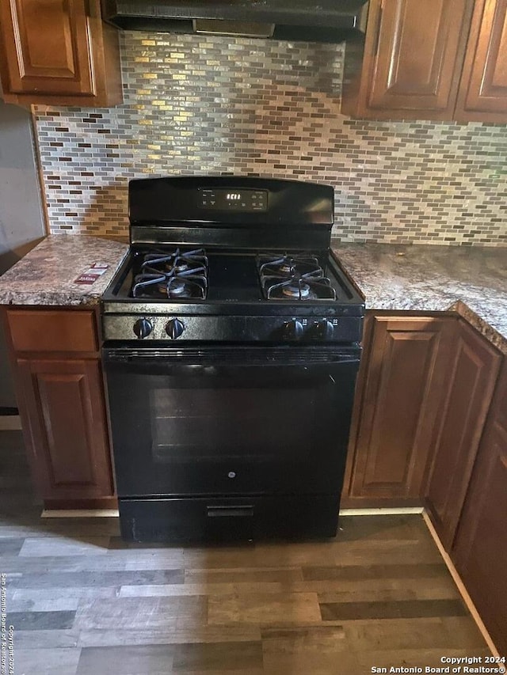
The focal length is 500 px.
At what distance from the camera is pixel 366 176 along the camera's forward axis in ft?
6.54

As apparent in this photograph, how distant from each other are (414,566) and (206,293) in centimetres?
119

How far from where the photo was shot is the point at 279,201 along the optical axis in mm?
1886

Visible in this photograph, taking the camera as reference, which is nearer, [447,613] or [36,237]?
[447,613]

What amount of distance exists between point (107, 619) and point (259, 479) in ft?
2.05

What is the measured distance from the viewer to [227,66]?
181cm

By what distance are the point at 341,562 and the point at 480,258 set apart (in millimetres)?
1263

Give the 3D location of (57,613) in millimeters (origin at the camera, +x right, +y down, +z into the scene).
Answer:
(-604, 852, 1556)

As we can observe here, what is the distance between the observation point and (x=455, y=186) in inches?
79.5

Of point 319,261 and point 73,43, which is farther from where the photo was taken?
point 319,261

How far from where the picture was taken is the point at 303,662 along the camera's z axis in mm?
1446

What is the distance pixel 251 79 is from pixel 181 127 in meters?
0.31

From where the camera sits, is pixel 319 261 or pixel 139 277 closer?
pixel 139 277

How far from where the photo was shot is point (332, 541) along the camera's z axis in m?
1.85

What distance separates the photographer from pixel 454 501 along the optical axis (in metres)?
1.66

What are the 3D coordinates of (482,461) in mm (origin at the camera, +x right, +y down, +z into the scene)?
(671, 365, 1482)

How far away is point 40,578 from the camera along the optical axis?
1664mm

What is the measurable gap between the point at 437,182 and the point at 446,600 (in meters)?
1.52

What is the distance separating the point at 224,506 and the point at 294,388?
511 mm

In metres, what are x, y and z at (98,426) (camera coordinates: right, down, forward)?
(-0.51, 0.30, 1.67)

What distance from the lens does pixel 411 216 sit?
2059mm
